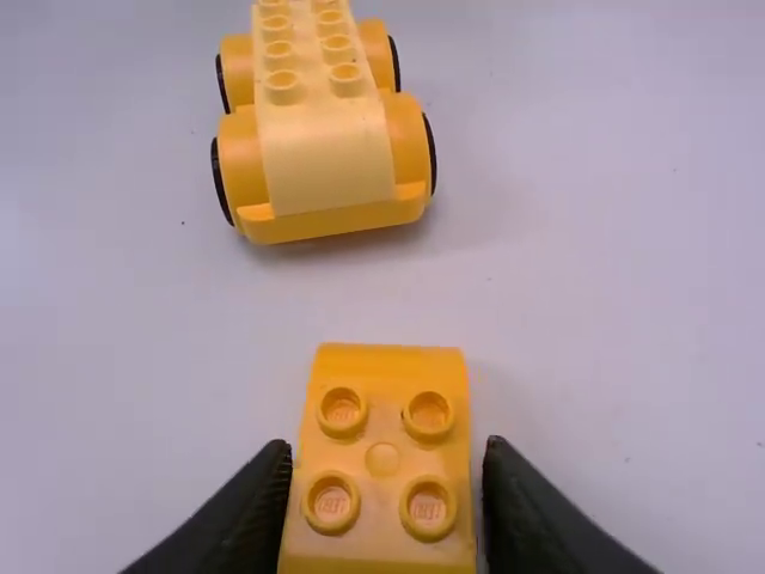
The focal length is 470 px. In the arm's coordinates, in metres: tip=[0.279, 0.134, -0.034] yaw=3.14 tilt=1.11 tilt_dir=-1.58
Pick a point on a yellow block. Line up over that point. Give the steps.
Yellow block: at (380, 505)
Where the gripper would land: (387, 464)
Gap right in the image ≈ -0.001 m
Gap up in the image ≈ -0.010 m
Image right, in the arm's axes = (cos(yaw), sin(yaw)) = (cos(3.14), sin(3.14)) = (-1.000, 0.002)
Image up, in the arm's axes = (-sin(yaw), cos(yaw)) = (-0.002, -1.000)
Move = gap right · image right + gap up · image up = -0.001 · (-1.000, 0.002) + (-0.010) · (-0.002, -1.000) = (0.001, 0.010) m
Goal = tip + move = (0.279, 0.134) + (0.001, 0.010) = (0.280, 0.144) m
Length of the move = √(0.001² + 0.010²) = 0.010 m
Lined up before moving (within 0.02 m)? 0.010 < 0.02, so yes
